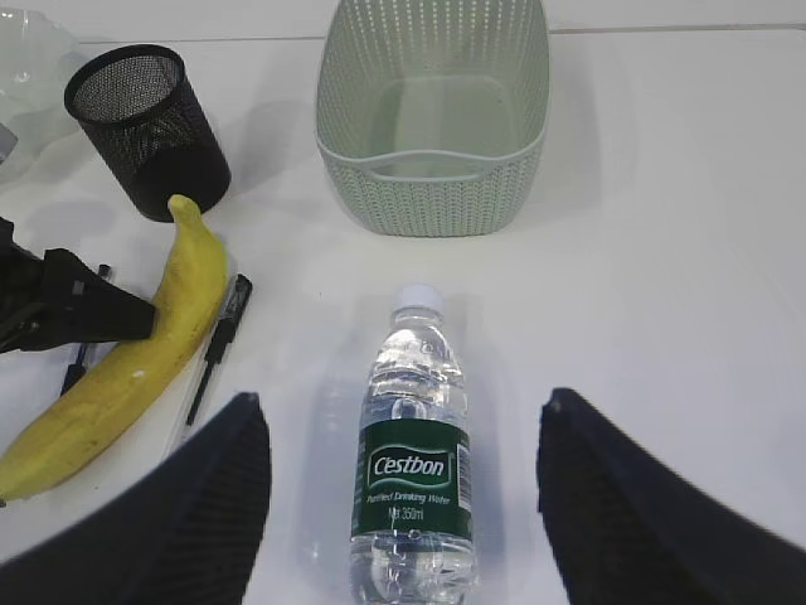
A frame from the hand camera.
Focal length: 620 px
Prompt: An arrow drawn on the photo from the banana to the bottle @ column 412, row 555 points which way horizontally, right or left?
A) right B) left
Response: A) right

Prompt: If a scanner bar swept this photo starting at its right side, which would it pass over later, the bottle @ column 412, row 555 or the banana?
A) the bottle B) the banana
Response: B) the banana

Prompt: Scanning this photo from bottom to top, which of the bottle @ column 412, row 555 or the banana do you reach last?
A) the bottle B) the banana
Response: B) the banana

